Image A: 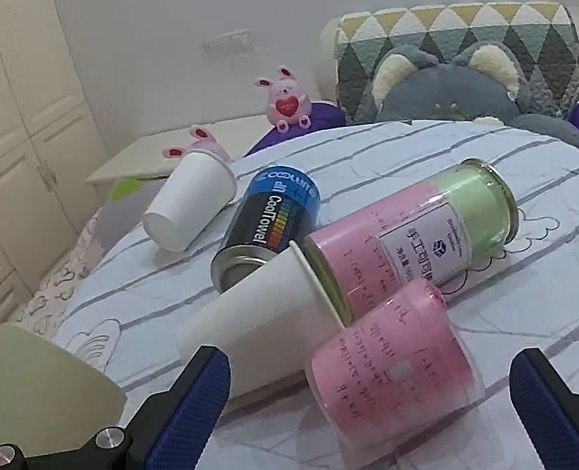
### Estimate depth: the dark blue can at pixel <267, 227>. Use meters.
0.286 metres

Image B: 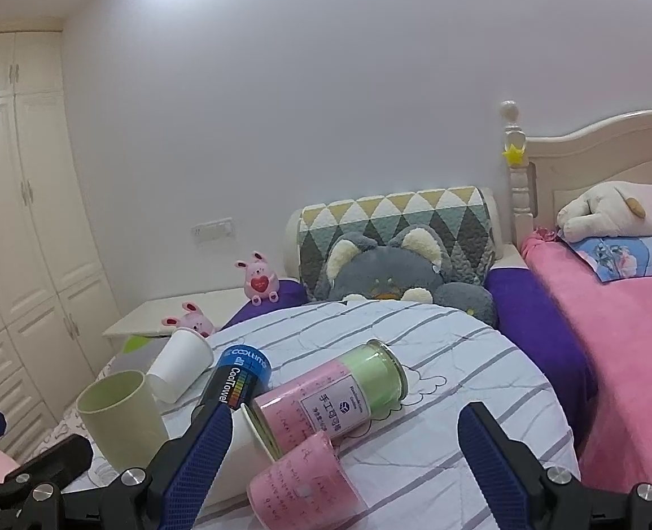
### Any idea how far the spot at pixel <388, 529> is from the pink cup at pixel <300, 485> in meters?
0.074 metres

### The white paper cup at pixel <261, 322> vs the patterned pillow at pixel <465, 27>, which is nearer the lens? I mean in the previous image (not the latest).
The white paper cup

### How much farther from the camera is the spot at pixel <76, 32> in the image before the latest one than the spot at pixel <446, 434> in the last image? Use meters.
1.404 metres

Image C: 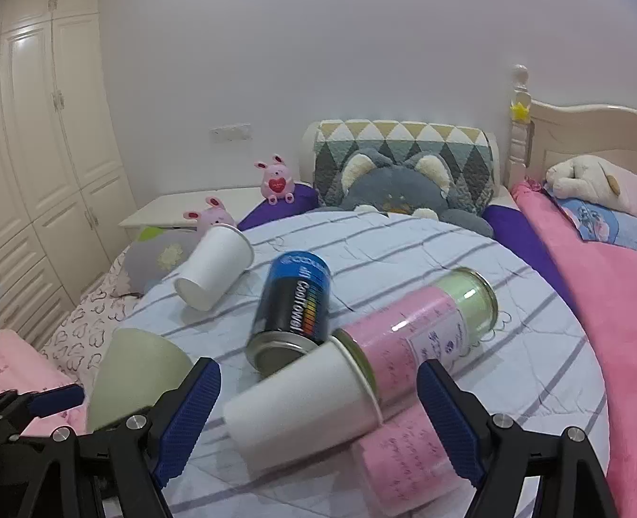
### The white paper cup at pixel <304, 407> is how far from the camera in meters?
0.152 metres

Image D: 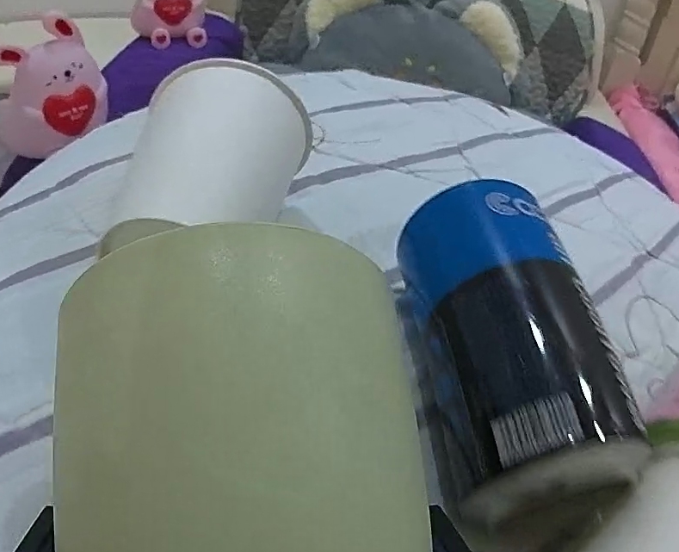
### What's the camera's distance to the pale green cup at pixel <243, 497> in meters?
0.072 metres

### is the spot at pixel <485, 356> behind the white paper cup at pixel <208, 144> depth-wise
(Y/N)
N

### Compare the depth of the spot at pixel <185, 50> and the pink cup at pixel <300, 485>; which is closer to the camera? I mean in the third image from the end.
The pink cup at pixel <300, 485>

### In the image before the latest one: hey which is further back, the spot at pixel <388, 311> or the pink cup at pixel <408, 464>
The spot at pixel <388, 311>

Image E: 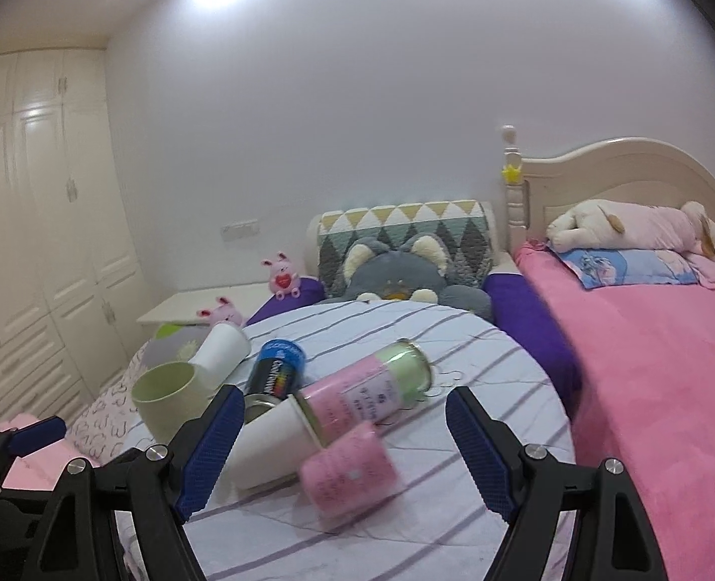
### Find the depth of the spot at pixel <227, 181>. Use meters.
1.397 metres

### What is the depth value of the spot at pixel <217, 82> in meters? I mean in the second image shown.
1.306 metres

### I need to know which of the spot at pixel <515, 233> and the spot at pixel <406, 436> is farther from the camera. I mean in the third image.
The spot at pixel <515, 233>

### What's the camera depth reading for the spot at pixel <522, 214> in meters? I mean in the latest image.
1.130 metres

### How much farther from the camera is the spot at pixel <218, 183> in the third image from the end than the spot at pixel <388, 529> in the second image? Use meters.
1.333 metres

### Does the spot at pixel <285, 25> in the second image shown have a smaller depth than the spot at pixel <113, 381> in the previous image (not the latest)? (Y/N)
N

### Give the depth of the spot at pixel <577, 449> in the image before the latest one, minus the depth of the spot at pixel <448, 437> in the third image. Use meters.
0.049 metres

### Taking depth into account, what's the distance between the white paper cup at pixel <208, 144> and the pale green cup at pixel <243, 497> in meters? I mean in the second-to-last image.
0.140 metres

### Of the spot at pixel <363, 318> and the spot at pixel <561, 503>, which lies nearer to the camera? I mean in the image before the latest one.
The spot at pixel <363, 318>

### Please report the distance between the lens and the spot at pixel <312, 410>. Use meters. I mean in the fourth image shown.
0.083 metres

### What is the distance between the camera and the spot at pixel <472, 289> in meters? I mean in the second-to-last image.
0.168 metres

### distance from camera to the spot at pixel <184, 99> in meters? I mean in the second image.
1.370 metres

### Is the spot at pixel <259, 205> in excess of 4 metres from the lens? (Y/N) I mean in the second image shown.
N

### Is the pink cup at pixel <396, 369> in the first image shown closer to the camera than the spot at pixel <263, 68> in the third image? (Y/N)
Y

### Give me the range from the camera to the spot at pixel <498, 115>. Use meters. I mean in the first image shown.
0.829 metres

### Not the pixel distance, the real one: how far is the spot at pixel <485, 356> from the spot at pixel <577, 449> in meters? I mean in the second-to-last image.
0.039 metres

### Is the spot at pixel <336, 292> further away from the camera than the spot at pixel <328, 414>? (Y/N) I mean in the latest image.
Y

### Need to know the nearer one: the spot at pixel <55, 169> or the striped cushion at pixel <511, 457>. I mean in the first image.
The striped cushion at pixel <511, 457>

